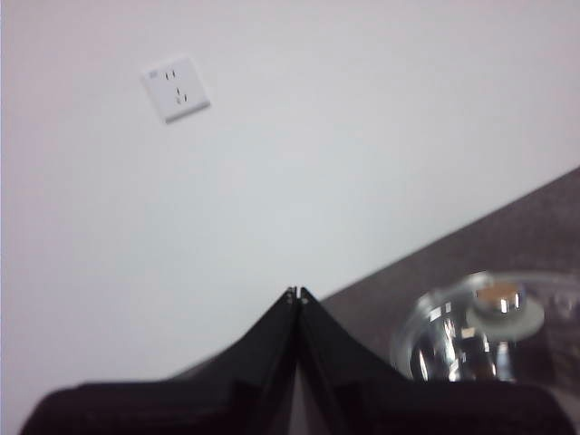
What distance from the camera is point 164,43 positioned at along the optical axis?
720mm

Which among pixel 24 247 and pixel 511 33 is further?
pixel 511 33

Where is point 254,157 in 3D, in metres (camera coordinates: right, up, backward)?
(-0.083, 0.119, -0.805)

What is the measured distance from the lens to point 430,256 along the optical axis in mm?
938

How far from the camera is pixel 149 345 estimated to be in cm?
83.4

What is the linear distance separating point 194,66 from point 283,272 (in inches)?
17.30

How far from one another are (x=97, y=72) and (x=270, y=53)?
30.3 cm

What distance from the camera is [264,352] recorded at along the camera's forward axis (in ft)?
0.293

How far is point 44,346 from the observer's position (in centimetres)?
77.5

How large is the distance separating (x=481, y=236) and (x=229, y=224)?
0.565 m

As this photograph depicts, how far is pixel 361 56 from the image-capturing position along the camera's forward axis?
81.8 centimetres

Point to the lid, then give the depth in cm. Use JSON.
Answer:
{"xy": [476, 327], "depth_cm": 44.2}

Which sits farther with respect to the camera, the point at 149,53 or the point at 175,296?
the point at 175,296

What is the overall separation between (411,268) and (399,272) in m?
0.029

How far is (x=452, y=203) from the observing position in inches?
37.67

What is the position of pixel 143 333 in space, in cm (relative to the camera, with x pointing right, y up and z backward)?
(-30.5, -23.0, -82.4)

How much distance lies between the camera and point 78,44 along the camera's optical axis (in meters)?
0.688
